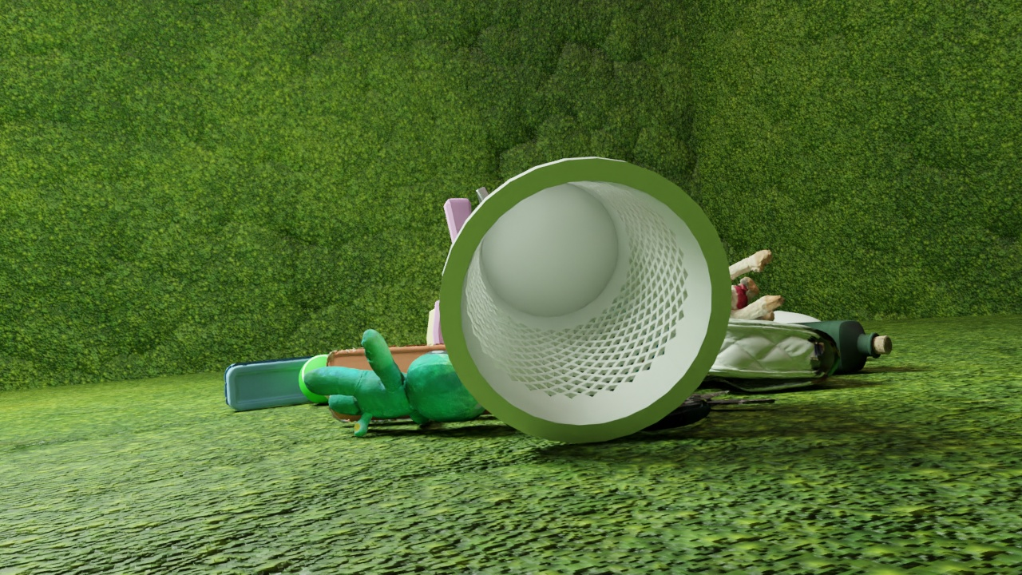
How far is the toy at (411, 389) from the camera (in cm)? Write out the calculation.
Edge pixels: (303, 381), (461, 383)
Physical span ≈ 13.5 cm
Span in the image = √((461 - 303)² + (383 - 381)²) = 158 px
Focal length ≈ 730 px
Distance from the camera = focal length × physical span / span in the image = 730 × 13.5 / 158 = 62.4 cm
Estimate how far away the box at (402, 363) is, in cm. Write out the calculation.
Edge pixels: (319, 360), (444, 351)
Physical span ≈ 12.0 cm
Span in the image = √((444 - 319)² + (360 - 351)²) = 125 px
Distance from the camera = focal length × physical span / span in the image = 730 × 12.0 / 125 = 70.1 cm
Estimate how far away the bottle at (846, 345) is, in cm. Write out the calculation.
Edge pixels: (801, 324), (892, 349)
Physical span ≈ 11.2 cm
Span in the image = √((892 - 801)² + (349 - 324)²) = 94 px
Distance from the camera = focal length × physical span / span in the image = 730 × 11.2 / 94 = 87.0 cm
